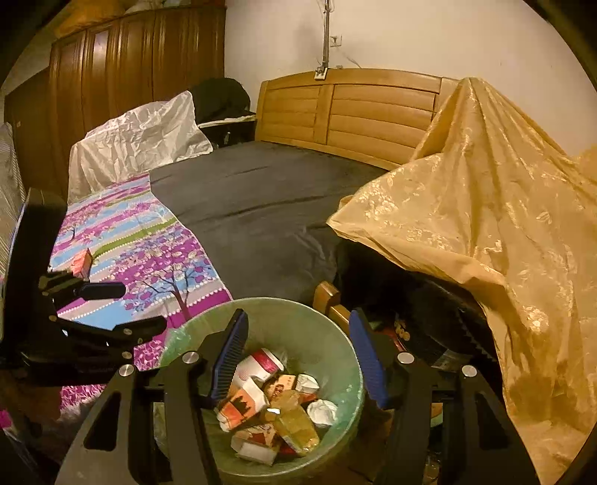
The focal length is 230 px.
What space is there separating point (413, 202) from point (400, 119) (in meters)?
0.688

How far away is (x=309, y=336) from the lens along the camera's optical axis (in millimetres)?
320

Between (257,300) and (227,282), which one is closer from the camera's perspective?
(257,300)

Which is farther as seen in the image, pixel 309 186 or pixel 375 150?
pixel 375 150

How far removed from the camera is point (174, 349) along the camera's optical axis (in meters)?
0.246

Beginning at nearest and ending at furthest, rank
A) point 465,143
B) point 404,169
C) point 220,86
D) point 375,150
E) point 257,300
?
point 257,300
point 465,143
point 404,169
point 375,150
point 220,86

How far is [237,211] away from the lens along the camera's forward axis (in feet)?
2.207

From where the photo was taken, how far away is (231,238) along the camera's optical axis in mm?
554

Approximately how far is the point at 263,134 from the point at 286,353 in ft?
5.644

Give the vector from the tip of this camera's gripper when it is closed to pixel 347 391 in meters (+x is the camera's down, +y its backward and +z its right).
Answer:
(0.124, -0.102, 0.056)

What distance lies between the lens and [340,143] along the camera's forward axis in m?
1.153

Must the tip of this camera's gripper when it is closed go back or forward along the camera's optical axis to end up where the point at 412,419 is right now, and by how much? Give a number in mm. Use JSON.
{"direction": "back", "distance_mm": 78}

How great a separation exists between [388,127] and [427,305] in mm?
858

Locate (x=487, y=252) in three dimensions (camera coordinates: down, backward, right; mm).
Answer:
(-4, -291, 321)

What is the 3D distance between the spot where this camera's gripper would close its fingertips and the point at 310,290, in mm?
311

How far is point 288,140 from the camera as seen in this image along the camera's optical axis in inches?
57.28

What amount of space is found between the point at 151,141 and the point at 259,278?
1.730 meters

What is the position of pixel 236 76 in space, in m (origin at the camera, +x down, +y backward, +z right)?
(-1.810, -1.740, -0.632)

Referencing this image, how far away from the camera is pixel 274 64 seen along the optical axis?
1333mm

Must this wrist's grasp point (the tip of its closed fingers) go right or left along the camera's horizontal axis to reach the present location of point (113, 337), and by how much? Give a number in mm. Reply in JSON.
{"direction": "left", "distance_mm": 125}

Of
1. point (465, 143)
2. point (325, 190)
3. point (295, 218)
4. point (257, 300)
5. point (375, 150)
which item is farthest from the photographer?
point (375, 150)

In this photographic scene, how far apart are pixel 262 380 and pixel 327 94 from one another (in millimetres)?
1388

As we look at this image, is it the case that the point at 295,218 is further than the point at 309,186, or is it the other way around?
the point at 309,186

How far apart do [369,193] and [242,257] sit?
305mm

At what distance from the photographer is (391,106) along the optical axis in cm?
85.8

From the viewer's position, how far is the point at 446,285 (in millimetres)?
274

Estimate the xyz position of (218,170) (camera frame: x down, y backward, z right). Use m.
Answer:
(-0.434, -1.072, -0.410)
